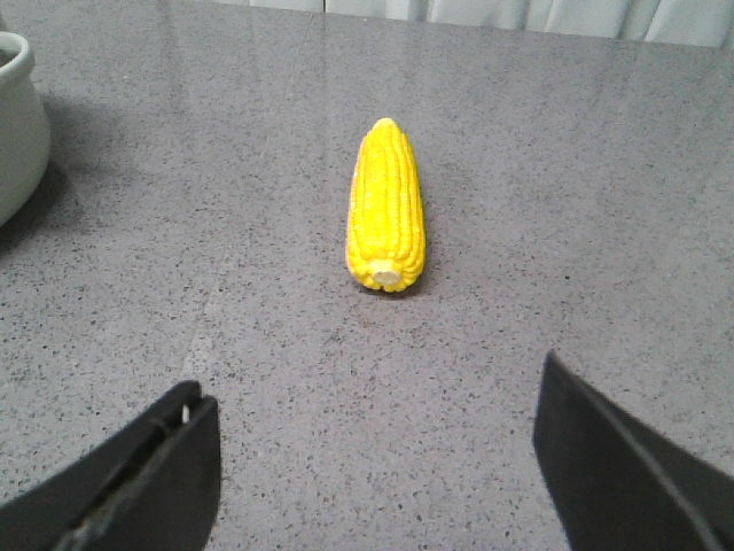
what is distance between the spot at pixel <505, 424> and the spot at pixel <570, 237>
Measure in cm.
17.3
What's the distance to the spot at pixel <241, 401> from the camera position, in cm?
31.0
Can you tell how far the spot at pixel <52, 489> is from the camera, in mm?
76
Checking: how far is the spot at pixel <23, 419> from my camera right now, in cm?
29.6
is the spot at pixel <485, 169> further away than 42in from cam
no
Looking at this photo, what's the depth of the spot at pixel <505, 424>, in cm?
30.9
